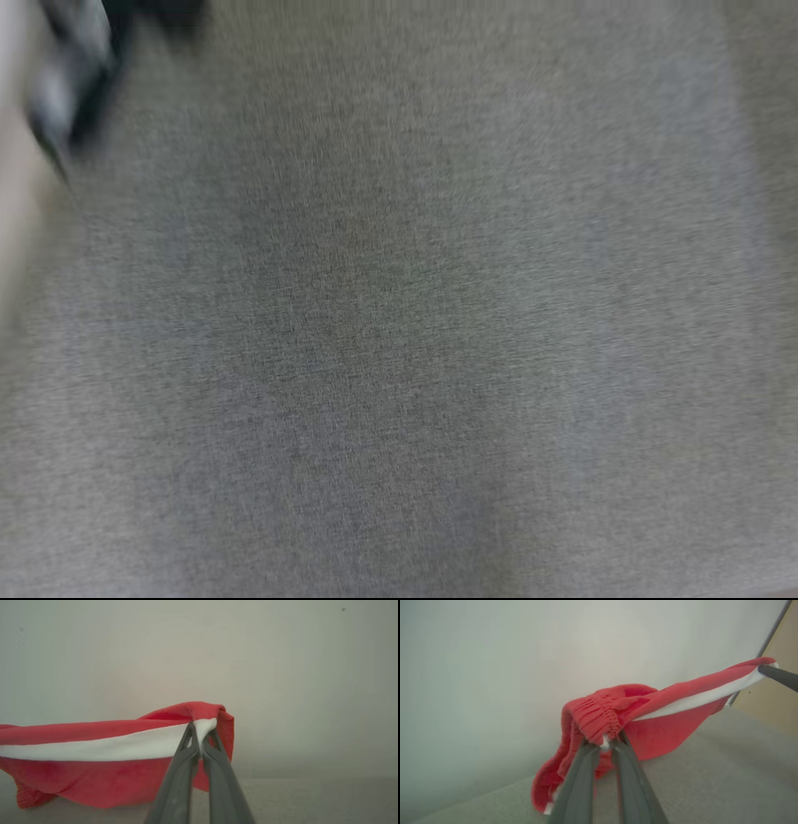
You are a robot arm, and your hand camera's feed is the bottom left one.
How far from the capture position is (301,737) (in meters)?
0.328

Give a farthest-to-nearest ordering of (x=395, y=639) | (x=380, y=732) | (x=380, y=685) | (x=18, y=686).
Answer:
1. (x=18, y=686)
2. (x=380, y=732)
3. (x=380, y=685)
4. (x=395, y=639)

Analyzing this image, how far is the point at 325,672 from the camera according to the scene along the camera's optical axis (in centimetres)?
27.2

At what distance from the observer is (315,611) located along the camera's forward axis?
9.56 inches

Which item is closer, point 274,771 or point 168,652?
point 168,652

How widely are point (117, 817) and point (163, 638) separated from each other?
10.88 inches

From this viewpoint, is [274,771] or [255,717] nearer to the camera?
[255,717]

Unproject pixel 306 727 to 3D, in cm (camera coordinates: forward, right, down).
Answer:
(31.7, 20.4, 2.8)

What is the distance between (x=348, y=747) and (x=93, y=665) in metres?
0.533

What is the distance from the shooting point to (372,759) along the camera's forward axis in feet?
1.126

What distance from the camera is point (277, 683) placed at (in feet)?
0.967

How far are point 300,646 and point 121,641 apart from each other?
30.1cm

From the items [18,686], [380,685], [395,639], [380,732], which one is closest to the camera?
[395,639]

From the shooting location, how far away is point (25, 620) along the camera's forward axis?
33.2 centimetres

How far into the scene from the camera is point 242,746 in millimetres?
362

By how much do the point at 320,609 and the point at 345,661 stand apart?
0.090 meters

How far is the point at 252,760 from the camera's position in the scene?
37.9cm

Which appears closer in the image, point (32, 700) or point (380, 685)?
point (380, 685)

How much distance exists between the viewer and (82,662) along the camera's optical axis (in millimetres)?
347

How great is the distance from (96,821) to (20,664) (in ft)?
1.286

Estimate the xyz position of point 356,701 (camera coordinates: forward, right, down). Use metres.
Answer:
(0.280, 0.273, -0.020)

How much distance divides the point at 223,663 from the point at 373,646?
230 mm

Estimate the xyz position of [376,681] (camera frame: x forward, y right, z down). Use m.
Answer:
(0.261, 0.291, -0.052)
